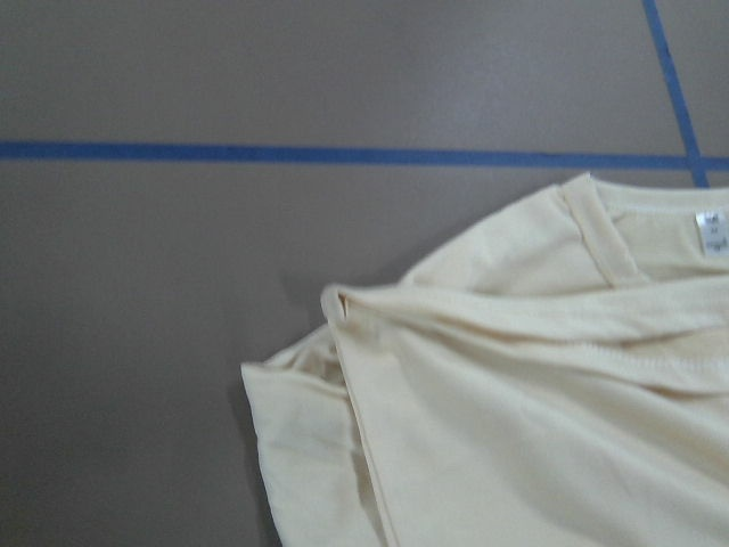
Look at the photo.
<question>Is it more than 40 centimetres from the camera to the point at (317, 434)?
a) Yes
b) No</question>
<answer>b</answer>
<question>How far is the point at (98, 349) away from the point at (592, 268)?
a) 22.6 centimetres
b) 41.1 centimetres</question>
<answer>a</answer>
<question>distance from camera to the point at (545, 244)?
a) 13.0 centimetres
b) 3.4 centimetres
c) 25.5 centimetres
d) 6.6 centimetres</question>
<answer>c</answer>
